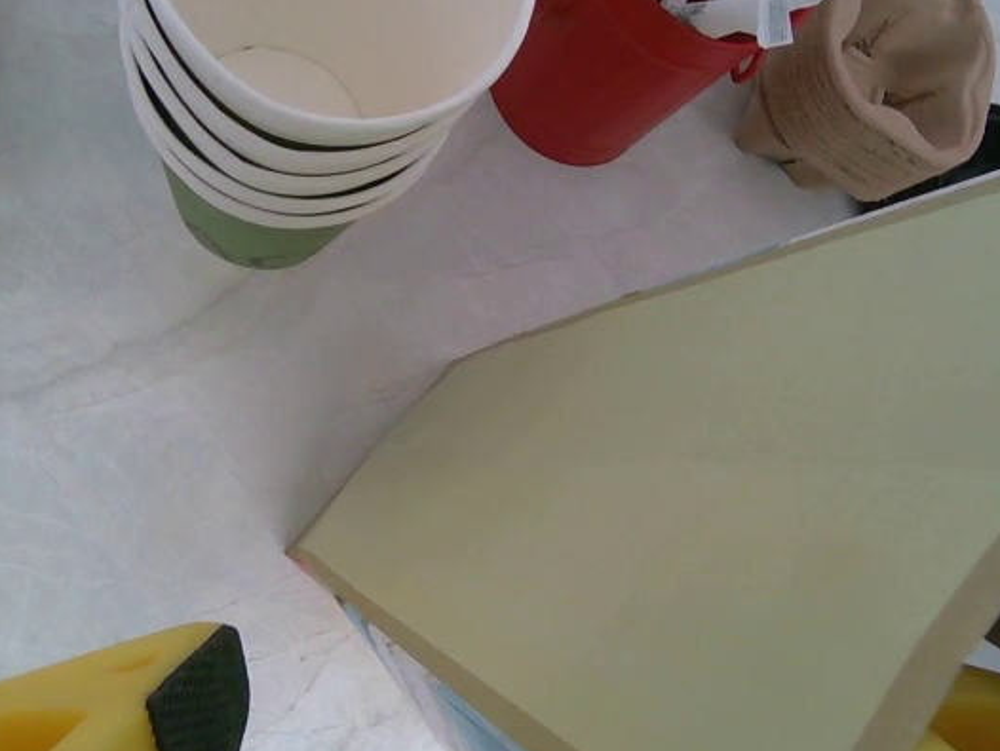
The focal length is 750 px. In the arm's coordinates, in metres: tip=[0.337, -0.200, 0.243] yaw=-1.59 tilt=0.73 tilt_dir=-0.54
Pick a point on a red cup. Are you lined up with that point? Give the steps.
Red cup: at (609, 63)
Spot straight below the gripper: (262, 556)
Error right in the image ≈ 0.113 m
Error up in the image ≈ 0.189 m
Image right, in the arm's axes = (cos(yaw), sin(yaw)) = (cos(-1.59), sin(-1.59)) = (-0.019, -1.000)
Image up, in the arm's axes = (-sin(yaw), cos(yaw)) = (1.000, -0.019)
Move = error right · image right + error up · image up = 0.113 · (-0.019, -1.000) + 0.189 · (1.000, -0.019) = (0.187, -0.117) m
Target = tip + move = (0.337, -0.200) + (0.187, -0.117) = (0.524, -0.317) m
Length of the move = √(0.187² + (-0.117)²) = 0.221 m
Lined up (within 0.02 m)? 0.221 ≥ 0.02, so no
